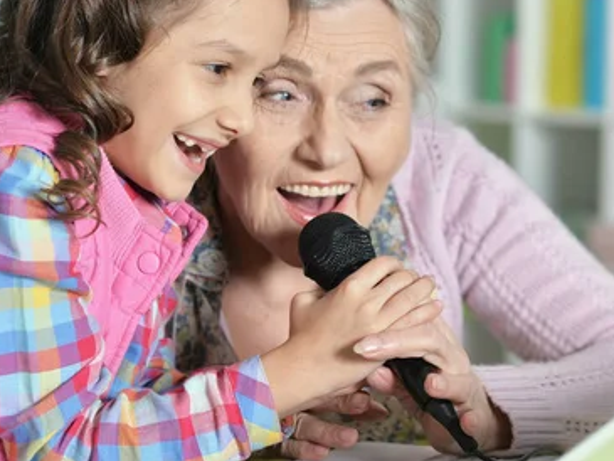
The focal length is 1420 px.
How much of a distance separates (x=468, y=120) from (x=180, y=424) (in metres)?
3.25

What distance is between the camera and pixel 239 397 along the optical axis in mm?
1083

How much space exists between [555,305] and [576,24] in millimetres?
2240

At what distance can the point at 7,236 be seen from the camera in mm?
1024

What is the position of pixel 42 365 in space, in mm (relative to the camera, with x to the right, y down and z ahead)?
(-190, 98, 1038)

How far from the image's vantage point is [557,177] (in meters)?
4.03

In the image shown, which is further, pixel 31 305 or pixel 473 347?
pixel 473 347

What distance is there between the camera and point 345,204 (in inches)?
56.7

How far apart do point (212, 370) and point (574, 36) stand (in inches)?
107

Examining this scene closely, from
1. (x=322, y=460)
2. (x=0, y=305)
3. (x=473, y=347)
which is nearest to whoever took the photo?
(x=0, y=305)

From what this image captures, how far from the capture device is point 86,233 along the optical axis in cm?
107

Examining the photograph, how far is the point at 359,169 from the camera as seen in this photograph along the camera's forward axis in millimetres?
1432

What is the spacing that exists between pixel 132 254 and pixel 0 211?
128mm

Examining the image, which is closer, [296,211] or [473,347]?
[296,211]

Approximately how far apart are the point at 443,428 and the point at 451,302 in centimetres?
38

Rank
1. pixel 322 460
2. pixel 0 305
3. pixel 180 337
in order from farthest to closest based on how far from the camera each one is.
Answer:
pixel 180 337, pixel 322 460, pixel 0 305

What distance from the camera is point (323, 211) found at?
1.45 m

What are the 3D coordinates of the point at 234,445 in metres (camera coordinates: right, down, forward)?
(-0.05, 0.16, 1.09)

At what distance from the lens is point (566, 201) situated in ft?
13.3

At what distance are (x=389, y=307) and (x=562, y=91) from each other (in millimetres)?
2737

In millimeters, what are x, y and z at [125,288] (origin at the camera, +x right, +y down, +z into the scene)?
(-141, 45, 1118)

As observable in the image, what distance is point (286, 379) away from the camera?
1081 millimetres

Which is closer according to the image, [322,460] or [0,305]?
[0,305]
